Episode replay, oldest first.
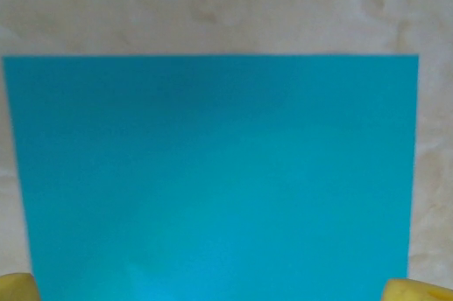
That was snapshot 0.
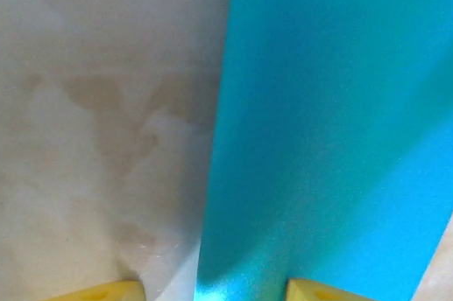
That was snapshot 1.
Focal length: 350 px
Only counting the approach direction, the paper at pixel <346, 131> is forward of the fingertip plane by one centimetre.
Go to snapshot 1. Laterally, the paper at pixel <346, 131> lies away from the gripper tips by three centimetres to the right.
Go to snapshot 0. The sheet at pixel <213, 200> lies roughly seven centimetres from the fingertips.
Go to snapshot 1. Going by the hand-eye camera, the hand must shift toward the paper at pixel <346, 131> up.
